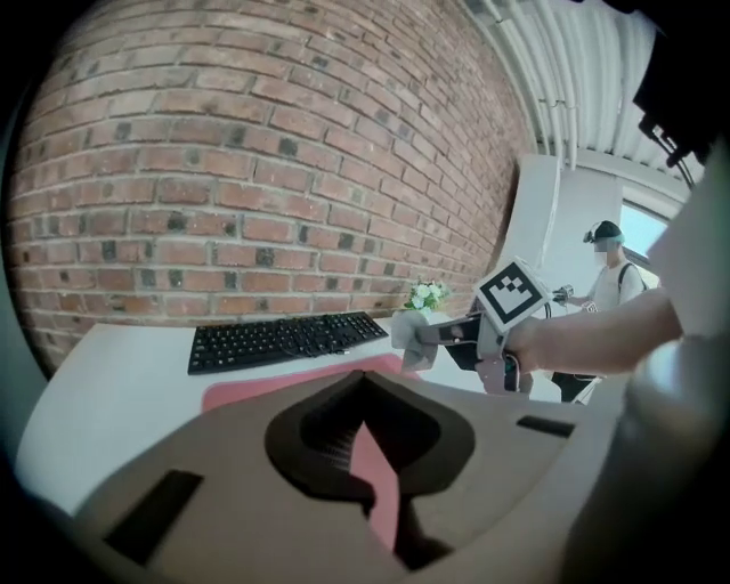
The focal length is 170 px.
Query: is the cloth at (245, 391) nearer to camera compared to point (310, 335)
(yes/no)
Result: Yes
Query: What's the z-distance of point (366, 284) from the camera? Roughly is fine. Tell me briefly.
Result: Point (366, 284) sits about 53 cm away.
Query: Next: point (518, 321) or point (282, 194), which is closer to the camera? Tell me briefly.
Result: Pretty sure it's point (518, 321).
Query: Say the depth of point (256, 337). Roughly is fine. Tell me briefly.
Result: About 31 cm from the camera.
